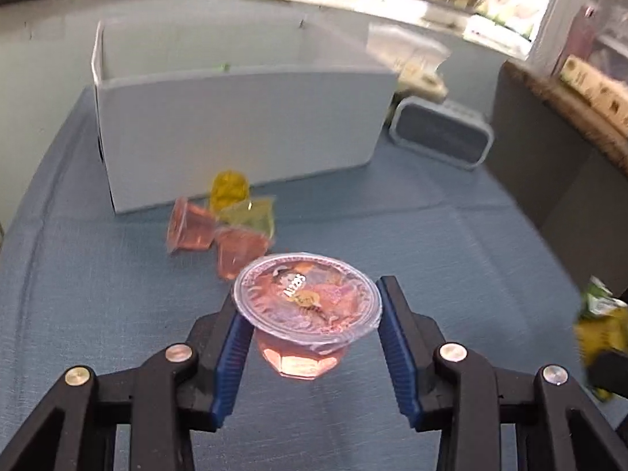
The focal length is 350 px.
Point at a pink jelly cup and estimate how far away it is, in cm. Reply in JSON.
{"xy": [193, 225], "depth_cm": 25.6}
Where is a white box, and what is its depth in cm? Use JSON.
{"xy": [270, 95], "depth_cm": 28.4}
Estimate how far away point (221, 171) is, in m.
0.310
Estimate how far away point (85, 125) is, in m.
0.361
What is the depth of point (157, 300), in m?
0.225
